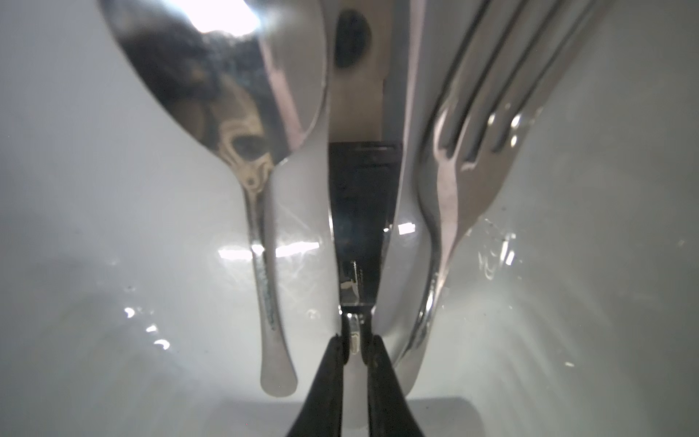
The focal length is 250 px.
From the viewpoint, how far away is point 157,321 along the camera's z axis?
0.323 feet

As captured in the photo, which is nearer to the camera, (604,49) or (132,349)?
(604,49)

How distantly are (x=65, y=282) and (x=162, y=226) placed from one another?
0.05m

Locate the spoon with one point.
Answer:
(226, 95)

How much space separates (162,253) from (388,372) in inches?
3.08

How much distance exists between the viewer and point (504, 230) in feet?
0.23

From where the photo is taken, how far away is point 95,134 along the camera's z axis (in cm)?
5.7

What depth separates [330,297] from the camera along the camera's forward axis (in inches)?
3.42

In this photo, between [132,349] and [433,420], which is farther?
[433,420]

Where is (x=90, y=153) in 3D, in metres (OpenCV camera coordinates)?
(-0.064, -0.013, 0.060)

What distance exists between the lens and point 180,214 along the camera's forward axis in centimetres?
7.0

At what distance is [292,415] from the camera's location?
14.6 centimetres

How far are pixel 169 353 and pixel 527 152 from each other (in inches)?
6.06

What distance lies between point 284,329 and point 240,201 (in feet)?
0.19

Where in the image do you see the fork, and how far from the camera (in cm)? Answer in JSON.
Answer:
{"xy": [472, 150], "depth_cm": 5.6}

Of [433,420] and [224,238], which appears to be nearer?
[224,238]

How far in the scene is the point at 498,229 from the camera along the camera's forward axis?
70 mm

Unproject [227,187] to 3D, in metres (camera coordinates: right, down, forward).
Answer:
(-0.033, -0.006, 0.065)

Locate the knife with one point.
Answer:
[360, 197]

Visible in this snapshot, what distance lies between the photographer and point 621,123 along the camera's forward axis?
54 mm
